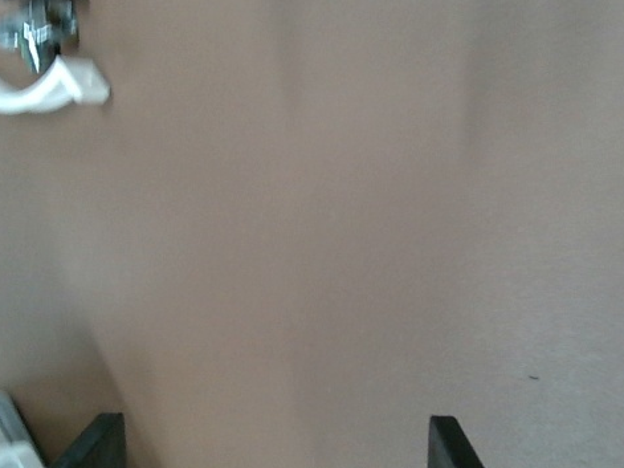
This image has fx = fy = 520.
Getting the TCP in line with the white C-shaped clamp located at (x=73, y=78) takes 134 mm to the left and 153 mm up.
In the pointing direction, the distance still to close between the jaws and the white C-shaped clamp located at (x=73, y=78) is 162 mm.
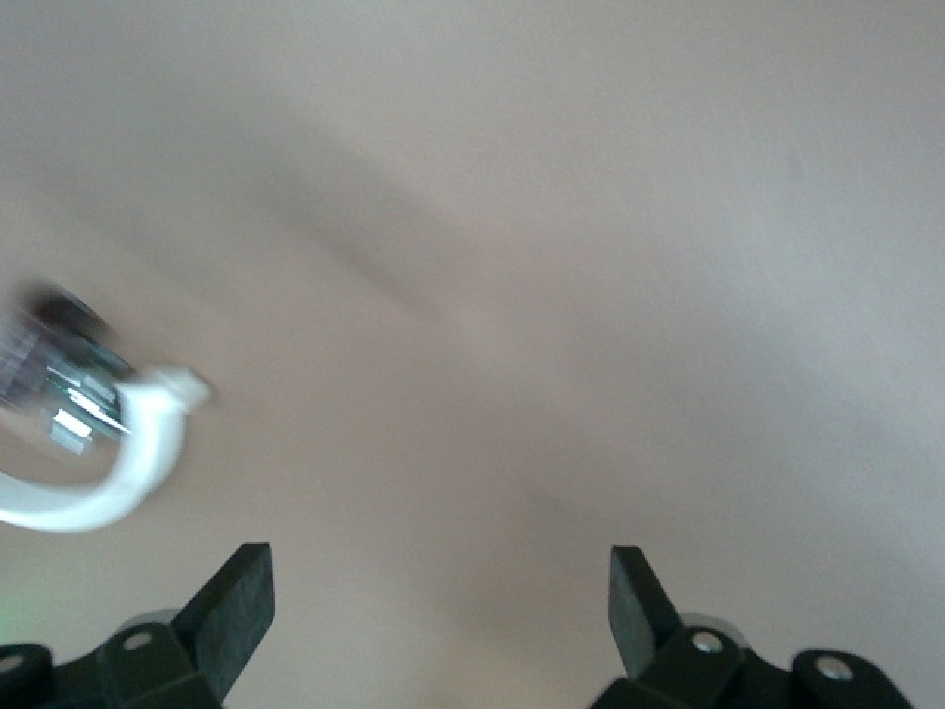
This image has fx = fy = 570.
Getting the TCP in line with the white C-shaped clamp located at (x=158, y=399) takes 151 mm to the left and 32 mm up.
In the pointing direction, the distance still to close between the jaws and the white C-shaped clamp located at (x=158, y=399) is 127 mm.
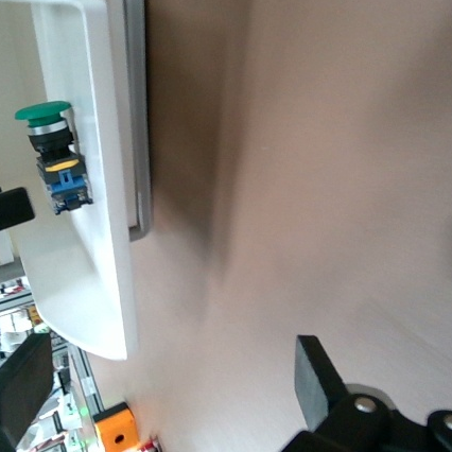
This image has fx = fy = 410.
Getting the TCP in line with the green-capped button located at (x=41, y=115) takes 113 mm to the left and 116 mm up.
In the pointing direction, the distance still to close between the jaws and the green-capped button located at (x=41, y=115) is 167 mm.
